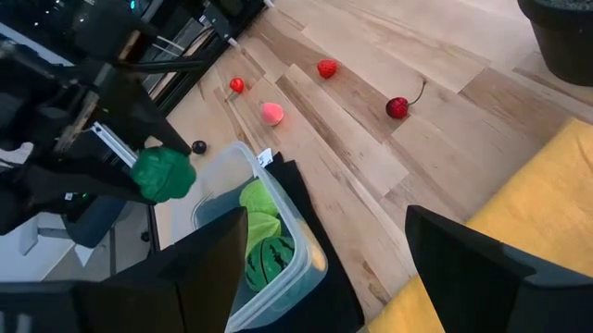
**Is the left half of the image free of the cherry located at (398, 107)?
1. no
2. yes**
2

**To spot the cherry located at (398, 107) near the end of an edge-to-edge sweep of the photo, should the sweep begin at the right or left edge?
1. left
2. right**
1

